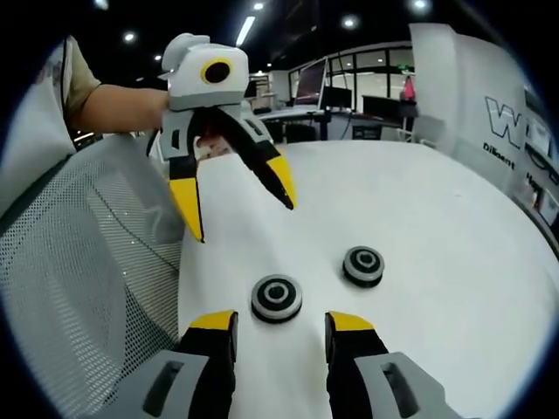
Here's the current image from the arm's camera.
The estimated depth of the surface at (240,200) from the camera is 30.0 centimeters.
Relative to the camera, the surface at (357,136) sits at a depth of 178.5 centimeters.
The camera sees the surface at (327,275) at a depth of 17.6 centimeters.
